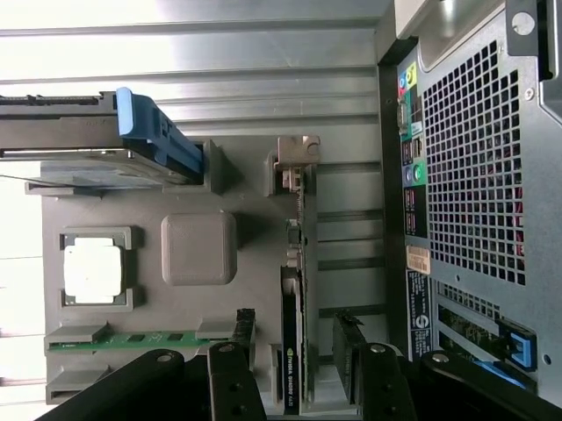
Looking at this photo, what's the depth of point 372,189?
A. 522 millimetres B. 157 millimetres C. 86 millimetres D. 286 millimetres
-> D
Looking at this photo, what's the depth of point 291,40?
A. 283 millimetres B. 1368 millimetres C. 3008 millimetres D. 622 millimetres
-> A
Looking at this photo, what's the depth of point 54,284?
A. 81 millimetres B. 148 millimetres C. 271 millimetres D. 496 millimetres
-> C
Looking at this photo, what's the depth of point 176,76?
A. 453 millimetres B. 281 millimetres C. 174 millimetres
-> B
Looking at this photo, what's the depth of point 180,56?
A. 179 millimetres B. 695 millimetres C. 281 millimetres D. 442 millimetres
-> C
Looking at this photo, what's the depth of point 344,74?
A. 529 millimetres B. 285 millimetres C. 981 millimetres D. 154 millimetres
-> B
